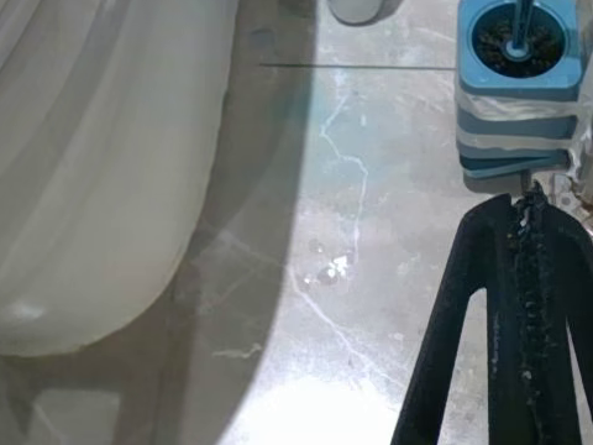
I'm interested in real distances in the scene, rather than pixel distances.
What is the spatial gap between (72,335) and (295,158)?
26.8 cm

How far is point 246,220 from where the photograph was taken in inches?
31.28

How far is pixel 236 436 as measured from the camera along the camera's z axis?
0.703 metres

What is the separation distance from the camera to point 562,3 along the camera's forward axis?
25.36 inches

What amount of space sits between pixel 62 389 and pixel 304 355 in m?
0.215

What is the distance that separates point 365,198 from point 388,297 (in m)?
0.106

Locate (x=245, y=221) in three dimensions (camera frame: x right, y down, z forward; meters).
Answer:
(-0.046, 0.000, 0.795)

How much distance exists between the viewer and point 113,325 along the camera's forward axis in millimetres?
722

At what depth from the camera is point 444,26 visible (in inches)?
34.26

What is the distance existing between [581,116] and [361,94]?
26.3 centimetres

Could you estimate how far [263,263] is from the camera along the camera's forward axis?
0.770m

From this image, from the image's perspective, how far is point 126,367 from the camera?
0.748 meters

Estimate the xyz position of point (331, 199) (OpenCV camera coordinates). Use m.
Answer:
(0.037, -0.022, 0.791)

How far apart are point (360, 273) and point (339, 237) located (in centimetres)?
4.3

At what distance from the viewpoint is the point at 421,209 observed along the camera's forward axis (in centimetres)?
76.9

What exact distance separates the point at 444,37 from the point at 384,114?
11.8cm

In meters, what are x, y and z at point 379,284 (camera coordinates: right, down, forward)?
(0.078, 0.058, 0.741)

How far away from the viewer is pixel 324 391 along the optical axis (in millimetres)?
707
